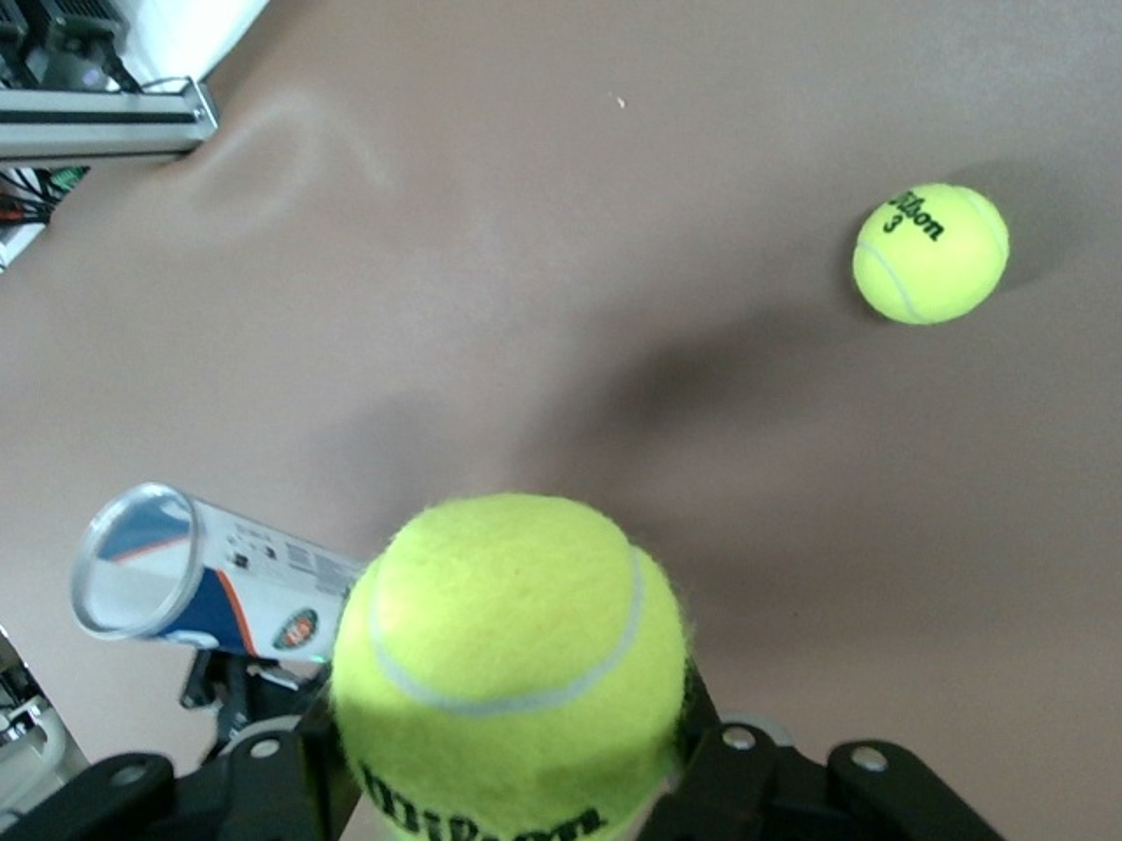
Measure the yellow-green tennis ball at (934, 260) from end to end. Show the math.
Real span ≈ 6.4 cm
Edge pixels: (901, 195), (961, 314)
Span in the image = √((961 − 901)² + (314 − 195)²) = 133 px
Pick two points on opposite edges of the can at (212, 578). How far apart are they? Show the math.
Real span ≈ 6.6 cm
Edge pixels: (188, 643), (237, 515)
Span in the image = √((237 − 188)² + (643 − 515)²) = 137 px
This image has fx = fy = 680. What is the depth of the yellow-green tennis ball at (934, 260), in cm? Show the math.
Depth = focal length × real span / span in the image = 680 × 6.4 / 133 = 32.7 cm
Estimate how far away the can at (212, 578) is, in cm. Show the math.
Depth = focal length × real span / span in the image = 680 × 6.6 / 137 = 32.8 cm
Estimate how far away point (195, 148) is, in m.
0.573
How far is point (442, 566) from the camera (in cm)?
12.0
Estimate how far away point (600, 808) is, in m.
0.110
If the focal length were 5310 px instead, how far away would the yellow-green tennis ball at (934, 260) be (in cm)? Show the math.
Depth = focal length × real span / span in the image = 5310 × 6.4 / 133 = 255.5 cm
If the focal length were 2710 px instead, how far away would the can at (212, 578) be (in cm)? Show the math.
Depth = focal length × real span / span in the image = 2710 × 6.6 / 137 = 130.6 cm
